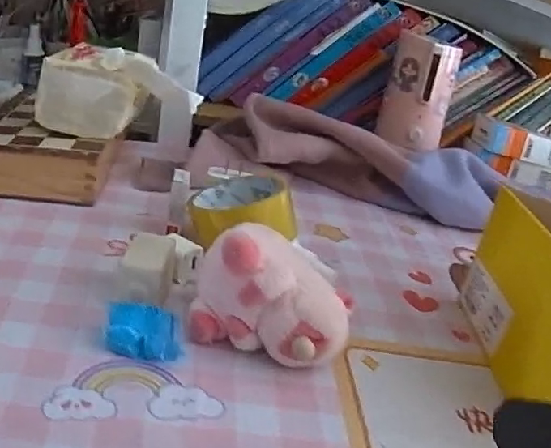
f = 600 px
Taking the spot at column 99, row 83 as the reference, how far behind it is the spot at column 544, row 24 in depth in cm?
How much farther the spot at column 544, row 24 is than the spot at column 99, row 83 from the camera: 37.5 cm.

Work out how far the spot at column 255, row 142 is from the camera's viewpoint. In cm, please.
The range from the camera to the spot at column 255, row 142 is 66.5 cm.

Tell me how far into the scene the spot at column 446, row 155 sits, measured from the camera. In cm, please.
The distance from the camera to the spot at column 446, row 155 comes out to 72.2 cm.

Where along the depth axis is the spot at column 506, row 91, counting from the camera in cm?
From where the picture was taken, the spot at column 506, row 91 is about 83.8 cm away.

Estimate depth: the spot at column 419, row 372. In cm, please.
The image puts the spot at column 419, row 372 at a depth of 42.8 cm.

Report the depth value at the spot at column 436, row 6. In cm, please.
Judging by eye, the spot at column 436, row 6 is 92.7 cm from the camera.

